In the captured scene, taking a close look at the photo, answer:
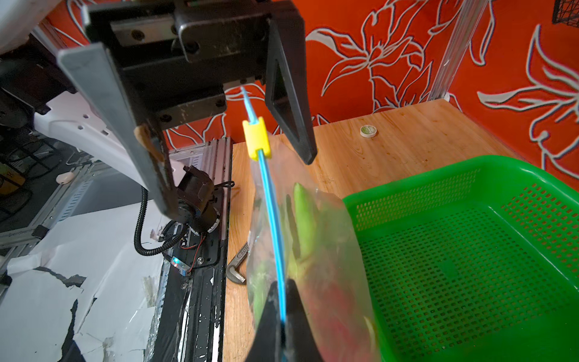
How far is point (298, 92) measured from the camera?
0.126 meters

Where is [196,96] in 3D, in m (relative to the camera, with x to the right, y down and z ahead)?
(-0.062, -0.053, 0.144)

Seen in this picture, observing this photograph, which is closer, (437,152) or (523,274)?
(523,274)

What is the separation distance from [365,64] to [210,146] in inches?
21.54

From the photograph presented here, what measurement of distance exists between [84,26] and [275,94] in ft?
0.354

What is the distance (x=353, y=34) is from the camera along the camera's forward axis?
1.809 ft

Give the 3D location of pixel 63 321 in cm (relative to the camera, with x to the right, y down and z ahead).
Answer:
(-43.3, 26.7, 39.9)

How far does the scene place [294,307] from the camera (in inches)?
2.96

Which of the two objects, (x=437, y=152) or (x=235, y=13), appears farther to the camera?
(x=437, y=152)

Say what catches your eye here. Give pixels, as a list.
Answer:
- yellow slider (257,138)

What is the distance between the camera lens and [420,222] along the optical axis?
0.420 meters

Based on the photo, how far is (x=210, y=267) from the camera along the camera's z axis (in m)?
0.425

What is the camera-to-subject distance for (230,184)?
0.561 meters

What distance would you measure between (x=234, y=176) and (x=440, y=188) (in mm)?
487

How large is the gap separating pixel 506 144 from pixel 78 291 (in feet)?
3.485

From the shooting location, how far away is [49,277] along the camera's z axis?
0.459 metres

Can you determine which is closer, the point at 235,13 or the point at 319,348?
the point at 319,348

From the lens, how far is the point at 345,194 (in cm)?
49.0
